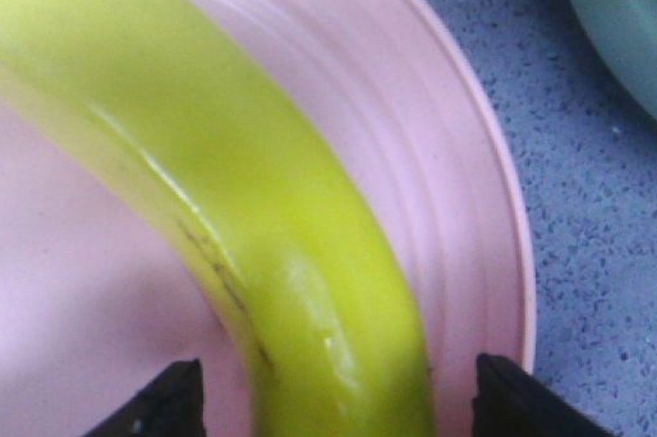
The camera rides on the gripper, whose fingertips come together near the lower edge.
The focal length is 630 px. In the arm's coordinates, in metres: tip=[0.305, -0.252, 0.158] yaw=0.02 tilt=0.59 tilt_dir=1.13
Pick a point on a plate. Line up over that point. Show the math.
Plate: pixel (61, 304)
Where the gripper would land: (337, 433)
Offset right in the image ≈ -0.052 m
Offset up in the image ≈ 0.023 m
Image right, in the arm's axes = (cos(yaw), sin(yaw)) = (cos(0.02), sin(0.02)) = (1.000, 0.020)
Image up, in the arm's axes = (-sin(yaw), cos(yaw)) = (-0.020, 1.000)
Move = offset right × image right + offset up × image up = -0.052 × (1.000, 0.020) + 0.023 × (-0.020, 1.000) = (-0.052, 0.022) m
New position = tip + move = (0.305, -0.252) + (-0.052, 0.022) = (0.253, -0.230) m
Length of the move = √((-0.052)² + 0.022²) = 0.056 m
Lined up already (within 0.02 m)? 0.056 ≥ 0.02, so no
